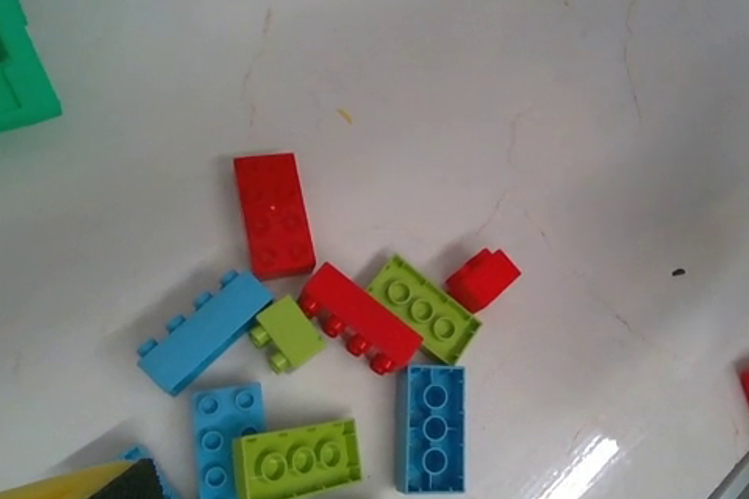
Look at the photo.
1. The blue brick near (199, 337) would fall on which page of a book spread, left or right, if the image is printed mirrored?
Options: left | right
right
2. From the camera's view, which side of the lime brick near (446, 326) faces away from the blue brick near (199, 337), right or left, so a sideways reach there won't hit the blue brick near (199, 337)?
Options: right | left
right
